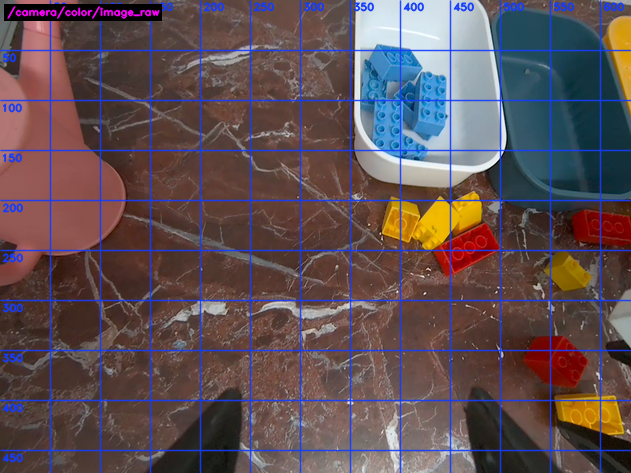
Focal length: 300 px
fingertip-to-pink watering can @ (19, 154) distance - 24.6 cm
